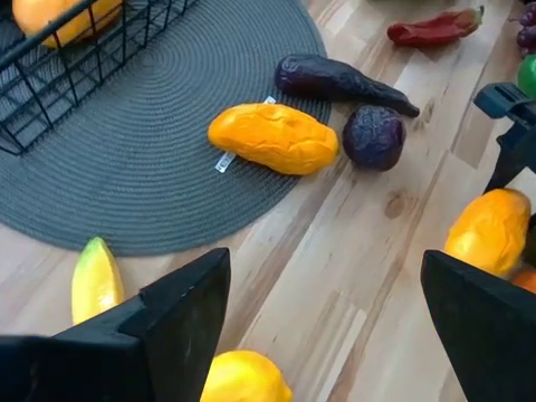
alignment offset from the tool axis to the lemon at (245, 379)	left by 4.9 cm and down by 14.5 cm
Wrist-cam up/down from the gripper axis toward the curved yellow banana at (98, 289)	down
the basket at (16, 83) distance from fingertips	34.5 cm
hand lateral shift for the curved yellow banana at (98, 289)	left by 15.5 cm
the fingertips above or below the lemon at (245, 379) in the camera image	above
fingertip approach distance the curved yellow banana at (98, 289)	12.5 cm
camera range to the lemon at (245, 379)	25.1 cm
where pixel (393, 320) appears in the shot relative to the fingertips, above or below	below
